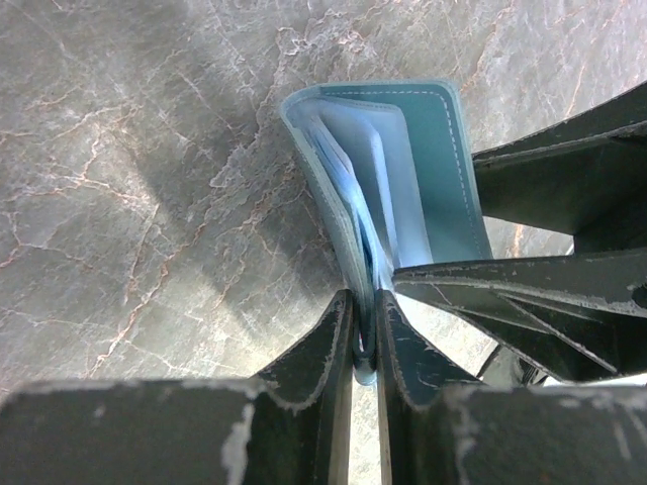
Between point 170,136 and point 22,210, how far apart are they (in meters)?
0.048

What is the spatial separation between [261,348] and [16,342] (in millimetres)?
89

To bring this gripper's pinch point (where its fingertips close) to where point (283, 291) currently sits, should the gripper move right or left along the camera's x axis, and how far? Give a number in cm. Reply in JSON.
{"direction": "left", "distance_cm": 3.2}

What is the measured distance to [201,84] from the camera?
0.159 metres

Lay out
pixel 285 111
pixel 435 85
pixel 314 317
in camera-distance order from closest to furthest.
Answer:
pixel 435 85, pixel 285 111, pixel 314 317

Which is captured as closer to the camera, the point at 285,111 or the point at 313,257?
the point at 285,111

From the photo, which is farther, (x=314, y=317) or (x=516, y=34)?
(x=516, y=34)

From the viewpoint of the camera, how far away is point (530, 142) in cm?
14.3

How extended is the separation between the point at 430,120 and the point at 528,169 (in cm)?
3.9

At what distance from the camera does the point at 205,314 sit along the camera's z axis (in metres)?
0.179

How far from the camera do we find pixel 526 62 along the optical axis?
29.0 centimetres

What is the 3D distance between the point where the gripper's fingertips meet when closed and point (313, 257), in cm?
6.3

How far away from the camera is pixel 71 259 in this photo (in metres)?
0.145

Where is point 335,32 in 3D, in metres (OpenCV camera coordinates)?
(0.005, -0.090, 0.188)

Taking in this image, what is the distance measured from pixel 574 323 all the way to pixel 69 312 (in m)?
0.165

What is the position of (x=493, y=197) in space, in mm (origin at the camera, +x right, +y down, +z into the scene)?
(66, -17, 162)

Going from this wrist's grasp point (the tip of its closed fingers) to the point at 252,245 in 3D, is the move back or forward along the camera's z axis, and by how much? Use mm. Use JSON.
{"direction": "forward", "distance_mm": 36}

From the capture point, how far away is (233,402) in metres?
0.034

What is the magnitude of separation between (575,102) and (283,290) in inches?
12.36

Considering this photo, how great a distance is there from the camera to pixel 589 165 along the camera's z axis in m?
0.137

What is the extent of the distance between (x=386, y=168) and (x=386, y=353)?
2.92 inches

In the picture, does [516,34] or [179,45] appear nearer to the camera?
[179,45]

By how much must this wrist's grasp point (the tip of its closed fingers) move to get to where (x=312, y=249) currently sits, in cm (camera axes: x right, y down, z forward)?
(-1.9, -1.6, 5.7)

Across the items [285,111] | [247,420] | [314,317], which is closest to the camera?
[247,420]

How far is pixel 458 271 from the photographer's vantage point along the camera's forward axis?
135mm

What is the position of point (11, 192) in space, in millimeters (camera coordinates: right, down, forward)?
(-88, -14, 133)

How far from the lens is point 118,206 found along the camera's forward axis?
0.495 ft
